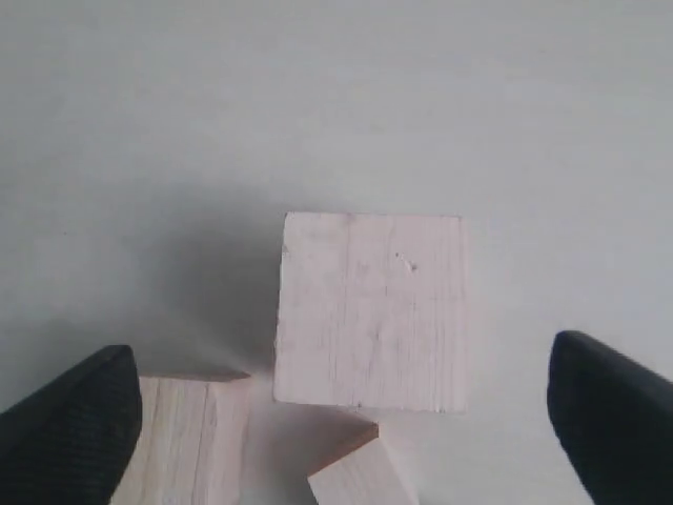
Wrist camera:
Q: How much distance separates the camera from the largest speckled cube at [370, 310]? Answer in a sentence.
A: The distance between the lens and the largest speckled cube at [370, 310] is 20.7 cm.
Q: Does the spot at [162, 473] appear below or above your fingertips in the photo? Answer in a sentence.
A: The spot at [162, 473] appears below the fingertips in the photo.
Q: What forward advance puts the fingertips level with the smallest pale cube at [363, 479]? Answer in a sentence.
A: The gripper's remaining advance to be level with the smallest pale cube at [363, 479] is 8.7 cm.
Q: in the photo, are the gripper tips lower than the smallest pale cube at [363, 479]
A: No.
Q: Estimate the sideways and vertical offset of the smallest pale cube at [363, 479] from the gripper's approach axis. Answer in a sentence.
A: To line the gripper up with the smallest pale cube at [363, 479] in its own frame, it should move 1.3 cm right and 12.0 cm down.
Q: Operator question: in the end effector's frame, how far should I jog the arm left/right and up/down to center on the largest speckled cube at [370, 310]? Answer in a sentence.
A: Aligning the claw with the largest speckled cube at [370, 310] in gripper coordinates takes 1.4 cm right and 2.8 cm down.
